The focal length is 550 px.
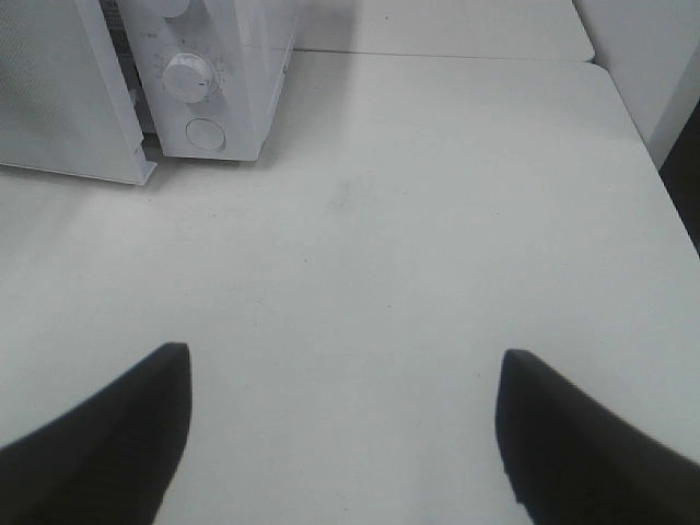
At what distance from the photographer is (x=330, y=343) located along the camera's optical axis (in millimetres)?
411

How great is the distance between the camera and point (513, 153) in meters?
0.564

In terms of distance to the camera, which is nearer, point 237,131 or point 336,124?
point 237,131

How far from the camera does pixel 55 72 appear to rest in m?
0.466

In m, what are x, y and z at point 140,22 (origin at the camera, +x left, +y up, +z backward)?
(0.163, 0.170, -0.428)

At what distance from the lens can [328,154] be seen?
1.835 feet

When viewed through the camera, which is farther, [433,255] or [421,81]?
[421,81]

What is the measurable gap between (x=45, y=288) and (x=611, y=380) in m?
0.440

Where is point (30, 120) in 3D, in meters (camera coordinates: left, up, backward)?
(0.293, 0.111, -0.506)

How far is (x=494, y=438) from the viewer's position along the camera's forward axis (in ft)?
1.195

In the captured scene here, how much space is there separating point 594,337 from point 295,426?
23.3cm

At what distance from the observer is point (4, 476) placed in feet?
0.211

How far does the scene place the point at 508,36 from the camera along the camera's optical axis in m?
0.717

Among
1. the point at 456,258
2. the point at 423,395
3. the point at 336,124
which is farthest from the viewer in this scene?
the point at 336,124

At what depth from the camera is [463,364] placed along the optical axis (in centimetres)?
40.1

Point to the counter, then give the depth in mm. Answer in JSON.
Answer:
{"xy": [438, 219], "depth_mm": 501}

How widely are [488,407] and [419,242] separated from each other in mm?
157

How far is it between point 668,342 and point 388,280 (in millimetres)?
215
